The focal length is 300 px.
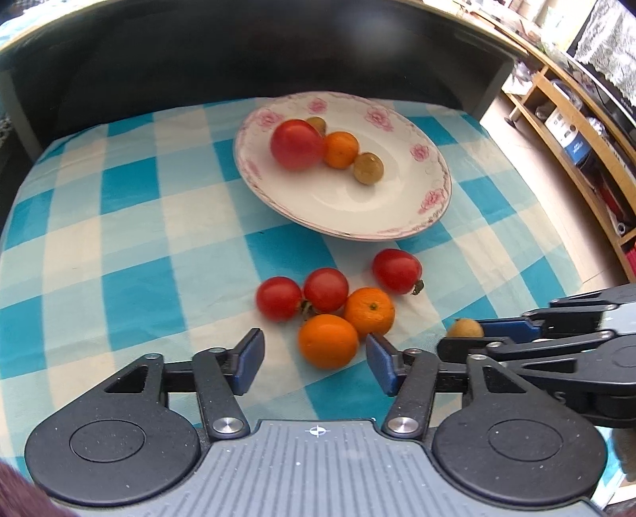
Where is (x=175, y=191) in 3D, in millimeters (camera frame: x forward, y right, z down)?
(212, -113, -61)

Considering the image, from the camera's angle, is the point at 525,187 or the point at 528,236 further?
the point at 525,187

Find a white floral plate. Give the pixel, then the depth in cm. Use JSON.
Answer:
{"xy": [397, 214], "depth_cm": 22.5}

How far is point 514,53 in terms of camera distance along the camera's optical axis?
24.5cm

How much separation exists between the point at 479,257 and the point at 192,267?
0.231 m

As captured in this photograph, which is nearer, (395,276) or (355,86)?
(395,276)

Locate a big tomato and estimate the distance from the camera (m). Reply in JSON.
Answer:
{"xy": [296, 143], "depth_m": 0.206}

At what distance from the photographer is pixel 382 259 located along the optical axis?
195 mm

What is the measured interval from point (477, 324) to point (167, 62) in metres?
0.337

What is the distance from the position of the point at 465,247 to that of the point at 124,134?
34.7cm

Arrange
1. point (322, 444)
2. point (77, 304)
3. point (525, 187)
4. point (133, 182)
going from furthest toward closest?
point (525, 187) > point (133, 182) > point (77, 304) > point (322, 444)

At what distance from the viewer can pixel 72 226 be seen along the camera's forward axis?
0.176 metres

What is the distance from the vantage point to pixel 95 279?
0.540ft

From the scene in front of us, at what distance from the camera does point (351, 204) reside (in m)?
0.228

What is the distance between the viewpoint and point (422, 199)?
230mm

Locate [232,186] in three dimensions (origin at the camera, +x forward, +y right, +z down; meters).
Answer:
(0.225, -0.068, -0.066)

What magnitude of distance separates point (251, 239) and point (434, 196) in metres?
0.148

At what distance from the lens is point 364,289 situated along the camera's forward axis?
7.12 inches

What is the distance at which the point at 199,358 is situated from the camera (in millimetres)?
96

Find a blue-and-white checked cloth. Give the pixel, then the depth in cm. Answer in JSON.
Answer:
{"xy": [119, 238], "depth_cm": 18.3}
